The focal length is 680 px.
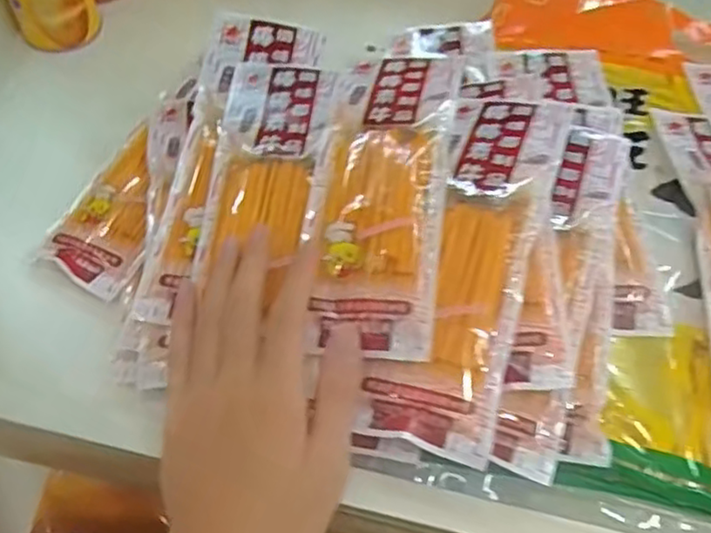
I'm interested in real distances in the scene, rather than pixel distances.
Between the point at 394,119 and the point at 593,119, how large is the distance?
0.448 feet

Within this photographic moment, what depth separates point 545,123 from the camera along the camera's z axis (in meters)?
0.413

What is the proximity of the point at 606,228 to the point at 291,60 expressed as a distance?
9.55 inches

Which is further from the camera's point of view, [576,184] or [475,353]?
[576,184]

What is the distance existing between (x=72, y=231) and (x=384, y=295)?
0.235 metres

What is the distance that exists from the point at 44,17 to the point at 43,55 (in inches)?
1.34

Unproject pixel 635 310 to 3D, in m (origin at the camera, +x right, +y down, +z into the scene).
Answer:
(0.162, 0.026, 0.395)

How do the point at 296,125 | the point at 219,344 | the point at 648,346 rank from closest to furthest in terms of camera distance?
the point at 219,344
the point at 648,346
the point at 296,125

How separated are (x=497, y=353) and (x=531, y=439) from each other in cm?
4.7

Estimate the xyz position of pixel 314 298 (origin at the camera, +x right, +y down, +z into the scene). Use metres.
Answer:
(-0.022, 0.017, 0.367)

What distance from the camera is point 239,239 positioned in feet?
1.262

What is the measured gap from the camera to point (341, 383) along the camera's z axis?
33.0cm

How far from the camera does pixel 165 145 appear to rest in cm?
48.5

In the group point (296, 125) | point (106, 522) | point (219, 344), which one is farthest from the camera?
point (106, 522)

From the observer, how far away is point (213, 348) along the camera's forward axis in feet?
1.124

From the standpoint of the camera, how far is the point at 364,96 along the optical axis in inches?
17.54

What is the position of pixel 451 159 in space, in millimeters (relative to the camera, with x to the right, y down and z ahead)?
(57, -63, 401)

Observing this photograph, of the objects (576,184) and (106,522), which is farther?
(106,522)

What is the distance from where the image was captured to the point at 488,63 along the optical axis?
1.653 feet

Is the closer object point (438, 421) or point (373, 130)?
point (438, 421)

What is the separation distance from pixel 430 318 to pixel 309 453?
94 millimetres

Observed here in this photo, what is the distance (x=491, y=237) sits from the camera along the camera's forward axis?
0.373m

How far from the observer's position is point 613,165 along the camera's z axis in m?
0.427
